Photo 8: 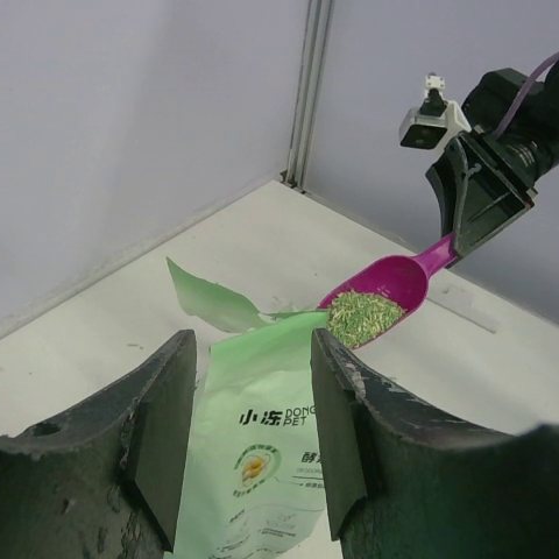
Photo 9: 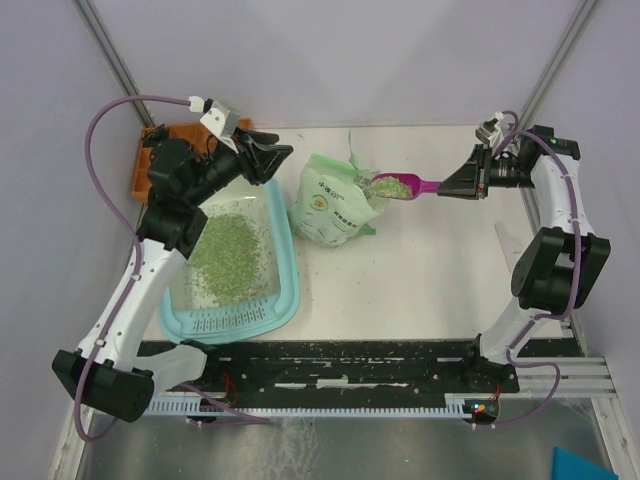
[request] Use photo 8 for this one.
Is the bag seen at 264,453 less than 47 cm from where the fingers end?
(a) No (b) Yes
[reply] b
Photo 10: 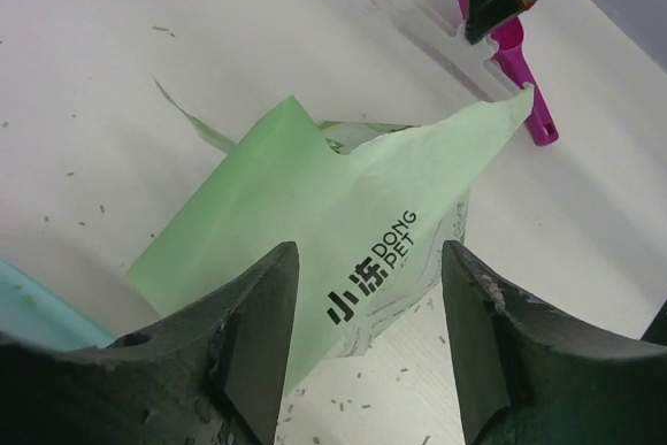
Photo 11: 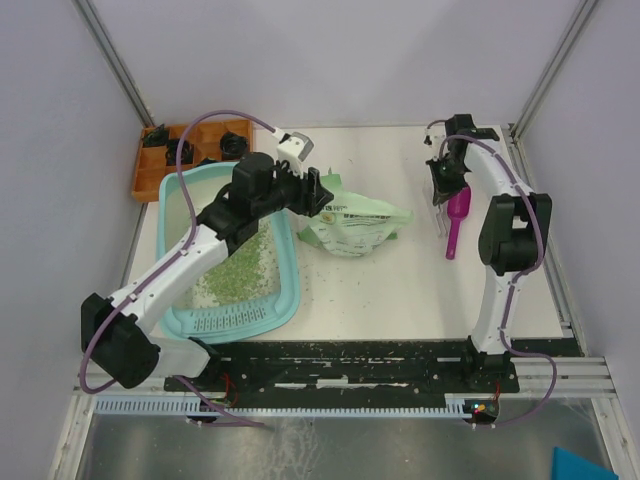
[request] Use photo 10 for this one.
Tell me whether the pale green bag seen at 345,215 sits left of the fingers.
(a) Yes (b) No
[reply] a
